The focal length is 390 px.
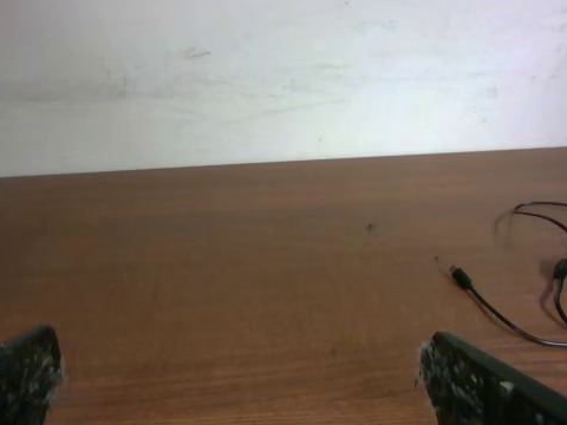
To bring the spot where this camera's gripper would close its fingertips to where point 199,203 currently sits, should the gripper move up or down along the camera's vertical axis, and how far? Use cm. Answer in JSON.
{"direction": "up", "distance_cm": 4.6}

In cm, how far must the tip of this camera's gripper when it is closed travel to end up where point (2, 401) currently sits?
5.2

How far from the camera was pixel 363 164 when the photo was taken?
61.7 centimetres

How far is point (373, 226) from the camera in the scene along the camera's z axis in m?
0.458

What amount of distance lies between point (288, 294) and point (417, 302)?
114 millimetres

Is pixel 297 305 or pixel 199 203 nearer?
pixel 297 305

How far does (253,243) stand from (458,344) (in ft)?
1.129

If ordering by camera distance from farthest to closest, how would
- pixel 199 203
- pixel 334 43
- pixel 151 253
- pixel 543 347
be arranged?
pixel 334 43, pixel 199 203, pixel 151 253, pixel 543 347

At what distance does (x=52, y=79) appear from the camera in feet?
1.724

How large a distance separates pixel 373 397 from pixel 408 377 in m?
0.032

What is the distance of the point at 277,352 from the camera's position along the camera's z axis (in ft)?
0.982

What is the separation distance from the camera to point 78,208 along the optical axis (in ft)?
1.620

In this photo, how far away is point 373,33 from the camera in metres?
0.554

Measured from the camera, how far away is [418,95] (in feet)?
1.993

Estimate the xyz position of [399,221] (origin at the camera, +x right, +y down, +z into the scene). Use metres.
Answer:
(0.136, 0.010, 0.467)

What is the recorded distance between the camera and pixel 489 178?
1.877ft

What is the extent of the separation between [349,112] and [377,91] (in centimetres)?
5.1

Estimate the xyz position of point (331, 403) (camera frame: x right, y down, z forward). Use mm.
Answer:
(32, 130, 264)

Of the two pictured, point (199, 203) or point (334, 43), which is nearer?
point (199, 203)

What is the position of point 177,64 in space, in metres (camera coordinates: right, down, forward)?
(-0.152, -0.213, 0.539)

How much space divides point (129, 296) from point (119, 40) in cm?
36.9

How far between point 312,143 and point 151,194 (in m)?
0.266

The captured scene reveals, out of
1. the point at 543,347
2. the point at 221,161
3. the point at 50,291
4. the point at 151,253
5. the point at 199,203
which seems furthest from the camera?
the point at 221,161

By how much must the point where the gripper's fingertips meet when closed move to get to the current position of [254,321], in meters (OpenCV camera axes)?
(-0.016, 0.059, 0.230)

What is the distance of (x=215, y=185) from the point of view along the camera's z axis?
55.1 centimetres

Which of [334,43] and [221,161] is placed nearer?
[334,43]

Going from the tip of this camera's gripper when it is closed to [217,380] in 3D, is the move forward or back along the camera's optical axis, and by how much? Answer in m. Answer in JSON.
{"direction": "forward", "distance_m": 0.181}
